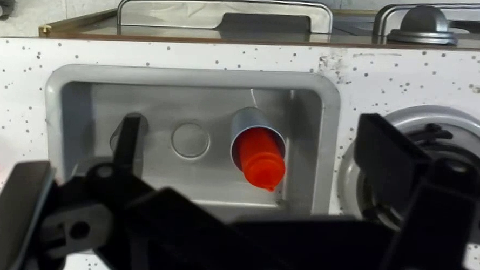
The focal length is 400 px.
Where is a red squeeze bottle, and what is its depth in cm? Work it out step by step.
Position in the image: (262, 161)
Opposite edges: (241, 168), (279, 152)
Apparent span = sqrt((279 - 241)^2 + (168 - 152)^2) = 41 px
Physical span: about 3.4 cm
Distance from the camera = focal length * physical span / apparent span = 400 * 3.4 / 41 = 33.2 cm
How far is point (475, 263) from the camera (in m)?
0.365
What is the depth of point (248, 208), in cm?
42.6
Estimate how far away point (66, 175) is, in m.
0.372
